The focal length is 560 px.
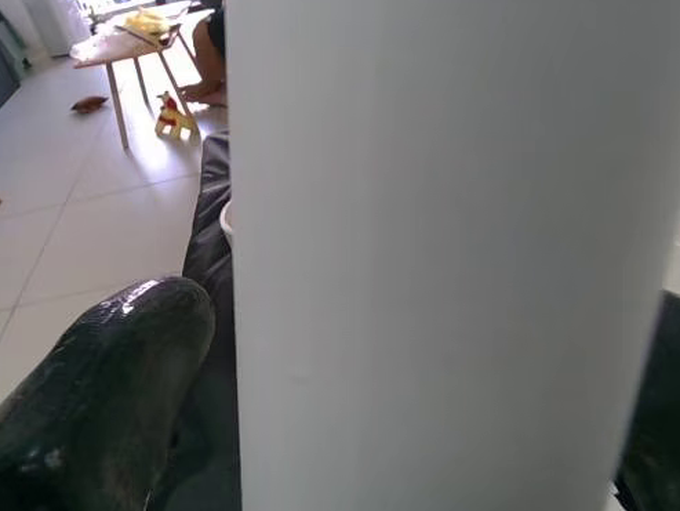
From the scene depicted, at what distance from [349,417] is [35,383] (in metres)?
0.038

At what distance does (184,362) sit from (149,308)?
1.1cm

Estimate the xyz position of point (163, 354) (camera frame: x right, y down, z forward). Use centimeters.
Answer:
(-2.5, 1.4, 7.8)

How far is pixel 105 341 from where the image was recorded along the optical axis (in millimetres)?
70

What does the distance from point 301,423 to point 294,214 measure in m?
0.024

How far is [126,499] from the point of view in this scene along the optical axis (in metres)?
0.067

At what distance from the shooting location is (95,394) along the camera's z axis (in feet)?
0.210

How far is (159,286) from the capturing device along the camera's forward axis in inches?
3.63

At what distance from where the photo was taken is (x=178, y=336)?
8.4cm

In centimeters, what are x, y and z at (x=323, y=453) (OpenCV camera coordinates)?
(-0.2, 2.2, 6.4)

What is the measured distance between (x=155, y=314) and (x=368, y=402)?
0.037 meters

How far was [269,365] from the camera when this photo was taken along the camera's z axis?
0.064 m

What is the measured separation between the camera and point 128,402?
0.068 meters

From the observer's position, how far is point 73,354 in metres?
0.069

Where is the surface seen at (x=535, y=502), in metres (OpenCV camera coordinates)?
(0.021, 0.027, 0.061)

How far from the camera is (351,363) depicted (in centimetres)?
5.8

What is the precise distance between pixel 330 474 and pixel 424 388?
1.6 cm
